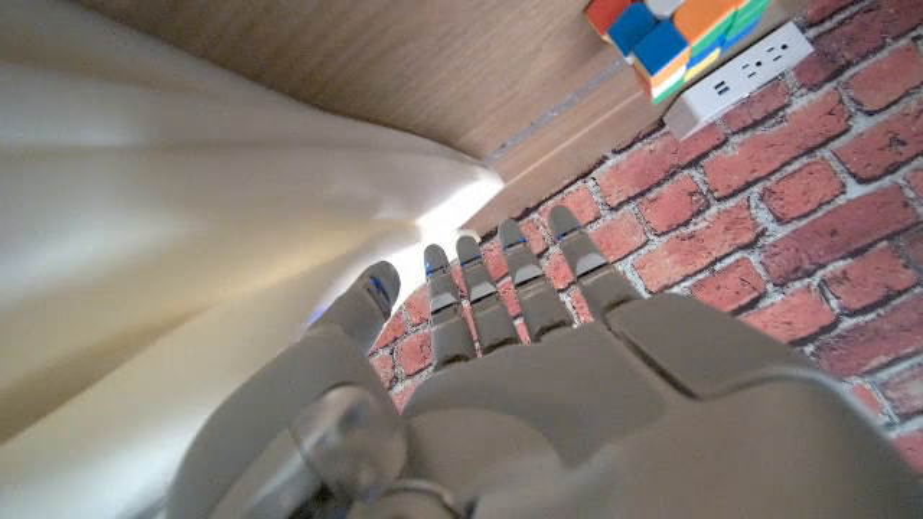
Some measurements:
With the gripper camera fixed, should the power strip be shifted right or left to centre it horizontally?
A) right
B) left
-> B
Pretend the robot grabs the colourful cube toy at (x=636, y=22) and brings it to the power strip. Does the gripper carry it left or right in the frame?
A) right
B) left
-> A
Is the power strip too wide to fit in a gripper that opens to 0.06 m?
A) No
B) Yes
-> A
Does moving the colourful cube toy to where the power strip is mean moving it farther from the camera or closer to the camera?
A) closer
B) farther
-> B
